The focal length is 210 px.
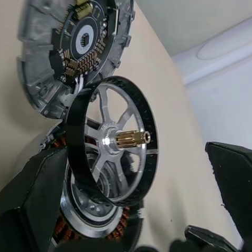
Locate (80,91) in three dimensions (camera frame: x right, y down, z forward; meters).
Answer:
(-0.027, -0.020, 0.121)

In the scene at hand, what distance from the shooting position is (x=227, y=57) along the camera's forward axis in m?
0.945

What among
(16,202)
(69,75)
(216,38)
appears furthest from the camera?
(216,38)

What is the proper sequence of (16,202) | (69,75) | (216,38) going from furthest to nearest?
(216,38)
(69,75)
(16,202)

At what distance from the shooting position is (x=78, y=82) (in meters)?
0.123

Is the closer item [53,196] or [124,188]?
[53,196]

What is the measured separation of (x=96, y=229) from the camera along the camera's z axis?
0.120 metres

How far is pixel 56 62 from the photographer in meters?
0.105

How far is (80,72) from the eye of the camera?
4.86 inches

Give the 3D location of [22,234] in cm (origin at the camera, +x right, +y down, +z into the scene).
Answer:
(-3.1, 3.2, 5.9)

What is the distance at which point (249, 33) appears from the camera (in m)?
0.923

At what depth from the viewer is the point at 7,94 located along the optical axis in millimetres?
129

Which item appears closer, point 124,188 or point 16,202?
point 16,202

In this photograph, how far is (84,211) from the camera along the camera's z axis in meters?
0.116

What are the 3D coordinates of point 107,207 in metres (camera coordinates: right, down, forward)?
(-0.012, 0.051, 0.128)

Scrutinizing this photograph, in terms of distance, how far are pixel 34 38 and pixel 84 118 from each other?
0.141ft

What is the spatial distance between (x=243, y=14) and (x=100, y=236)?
3.532 feet

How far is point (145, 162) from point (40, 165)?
0.088 meters

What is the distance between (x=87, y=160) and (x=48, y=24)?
0.066 meters

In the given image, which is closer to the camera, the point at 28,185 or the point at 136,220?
the point at 28,185

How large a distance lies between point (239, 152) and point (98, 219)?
0.086 m

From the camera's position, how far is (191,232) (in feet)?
0.592
